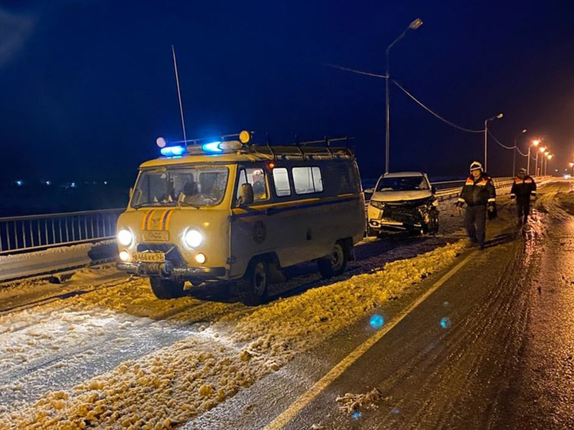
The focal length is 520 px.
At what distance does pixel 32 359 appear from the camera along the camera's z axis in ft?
18.1

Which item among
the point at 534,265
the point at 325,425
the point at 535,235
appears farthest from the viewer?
the point at 535,235

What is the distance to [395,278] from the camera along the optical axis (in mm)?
8836

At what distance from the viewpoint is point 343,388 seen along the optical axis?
4531mm

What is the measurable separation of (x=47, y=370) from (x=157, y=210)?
2.70 meters

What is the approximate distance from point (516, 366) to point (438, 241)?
890cm

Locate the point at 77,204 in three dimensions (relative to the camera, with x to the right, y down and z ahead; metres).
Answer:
(-13.87, -0.71, 34.38)

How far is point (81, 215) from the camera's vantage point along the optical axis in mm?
11391

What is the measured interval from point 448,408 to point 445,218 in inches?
665

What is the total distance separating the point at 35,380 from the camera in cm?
496

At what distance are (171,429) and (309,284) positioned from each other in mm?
5205

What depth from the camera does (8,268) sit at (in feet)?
30.4

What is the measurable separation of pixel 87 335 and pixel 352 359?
10.7ft

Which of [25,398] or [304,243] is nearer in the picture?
[25,398]

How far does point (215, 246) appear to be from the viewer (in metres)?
6.79

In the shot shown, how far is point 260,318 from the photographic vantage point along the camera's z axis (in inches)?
265

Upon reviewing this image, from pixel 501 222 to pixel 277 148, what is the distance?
12.1 meters

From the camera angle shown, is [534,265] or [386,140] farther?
[386,140]

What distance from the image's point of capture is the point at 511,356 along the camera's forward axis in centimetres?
521

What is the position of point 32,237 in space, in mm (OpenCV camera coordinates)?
(-5026, 441, 10273)

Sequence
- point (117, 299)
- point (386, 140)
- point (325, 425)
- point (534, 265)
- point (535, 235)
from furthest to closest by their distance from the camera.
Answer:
point (386, 140), point (535, 235), point (534, 265), point (117, 299), point (325, 425)

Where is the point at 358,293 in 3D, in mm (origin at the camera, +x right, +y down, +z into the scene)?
(1092, 1191, 7891)

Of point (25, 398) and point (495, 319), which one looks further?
point (495, 319)
